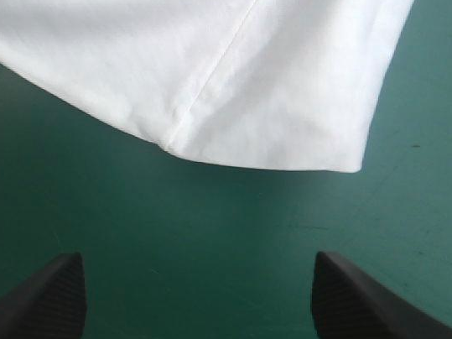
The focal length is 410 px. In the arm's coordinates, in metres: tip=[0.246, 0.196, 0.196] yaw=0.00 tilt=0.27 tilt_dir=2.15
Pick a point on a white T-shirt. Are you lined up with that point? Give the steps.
White T-shirt: at (237, 79)
Spot straight below the gripper: (223, 201)
Offset right in the image: about 0.006 m
Offset up in the image: about 0.067 m
Image right, in the arm's axes = (cos(yaw), sin(yaw)) = (cos(0.00), sin(0.00)) = (1.000, 0.000)
Image up, in the arm's axes = (-sin(yaw), cos(yaw)) = (0.000, 1.000)
Move = offset right * image right + offset up * image up = 0.006 * (1.000, 0.000) + 0.067 * (0.000, 1.000) = (0.006, 0.067) m
Goal = tip + move = (0.246, 0.196) + (0.006, 0.067) = (0.252, 0.263) m
Length of the move = sqrt(0.006^2 + 0.067^2) = 0.067 m
Lined up (within 0.02 m)? 0.067 >= 0.02, so no
